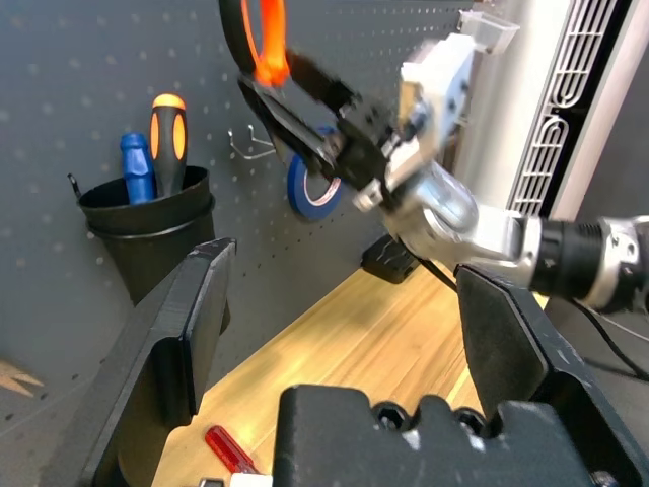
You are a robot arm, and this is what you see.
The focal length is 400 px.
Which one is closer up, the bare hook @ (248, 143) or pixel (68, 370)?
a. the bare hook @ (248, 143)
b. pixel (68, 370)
b.
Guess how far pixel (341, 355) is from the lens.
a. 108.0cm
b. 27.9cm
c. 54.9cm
c.
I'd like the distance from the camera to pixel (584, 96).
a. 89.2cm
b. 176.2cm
a.
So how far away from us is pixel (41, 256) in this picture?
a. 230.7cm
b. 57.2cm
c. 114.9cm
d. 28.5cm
d.
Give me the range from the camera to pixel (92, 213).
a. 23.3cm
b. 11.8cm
a.
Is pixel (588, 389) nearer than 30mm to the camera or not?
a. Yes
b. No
b.
